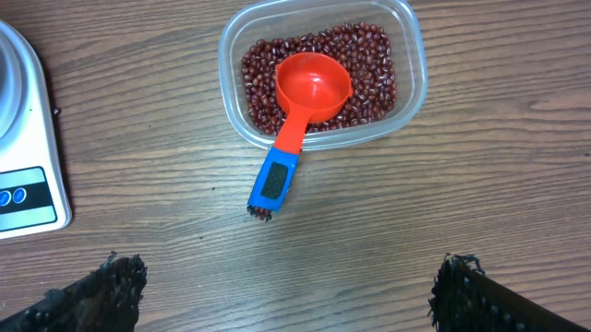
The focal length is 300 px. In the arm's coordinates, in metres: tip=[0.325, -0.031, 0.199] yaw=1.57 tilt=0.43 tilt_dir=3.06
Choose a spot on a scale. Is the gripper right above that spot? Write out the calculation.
Scale: pixel (35, 211)
Where the gripper would land: (286, 198)
Error right in the image ≈ -0.240 m
Error up in the image ≈ -0.013 m
Image right, in the arm's axes = (cos(yaw), sin(yaw)) = (cos(1.57), sin(1.57)) = (0.001, 1.000)
Image up, in the arm's axes = (-sin(yaw), cos(yaw)) = (-1.000, 0.001)
Move = error right × image right + error up × image up = -0.240 × (0.001, 1.000) + (-0.013) × (-1.000, 0.001) = (0.013, -0.240) m
Goal = tip + move = (0.325, -0.031) + (0.013, -0.240) = (0.338, -0.271) m
Length of the move = √(0.013² + (-0.240)²) = 0.240 m
Lined up (within 0.02 m)? 0.240 ≥ 0.02, so no
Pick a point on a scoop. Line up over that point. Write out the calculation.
Scoop: pixel (312, 81)
Where the gripper would land: (286, 198)
Error right in the image ≈ 0.023 m
Error up in the image ≈ 0.111 m
Image right, in the arm's axes = (cos(yaw), sin(yaw)) = (cos(1.57), sin(1.57)) = (0.001, 1.000)
Image up, in the arm's axes = (-sin(yaw), cos(yaw)) = (-1.000, 0.001)
Move = error right × image right + error up × image up = 0.023 × (0.001, 1.000) + 0.111 × (-1.000, 0.001) = (-0.111, 0.023) m
Goal = tip + move = (0.325, -0.031) + (-0.111, 0.023) = (0.214, -0.008) m
Length of the move = √((-0.111)² + 0.023²) = 0.113 m
Lined up to begin with (within 0.02 m)? 0.113 ≥ 0.02, so no
